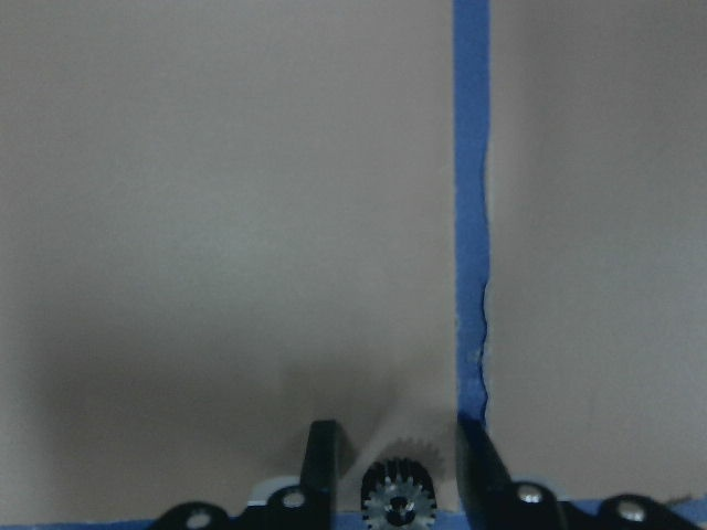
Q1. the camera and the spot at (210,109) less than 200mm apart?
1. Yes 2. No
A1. 1. Yes

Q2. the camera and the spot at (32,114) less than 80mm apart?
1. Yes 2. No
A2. 2. No

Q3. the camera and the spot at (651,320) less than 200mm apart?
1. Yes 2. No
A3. 1. Yes

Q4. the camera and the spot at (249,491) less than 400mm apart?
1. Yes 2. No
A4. 1. Yes

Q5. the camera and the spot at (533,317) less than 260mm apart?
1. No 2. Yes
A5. 2. Yes

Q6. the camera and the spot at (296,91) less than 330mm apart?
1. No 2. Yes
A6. 2. Yes

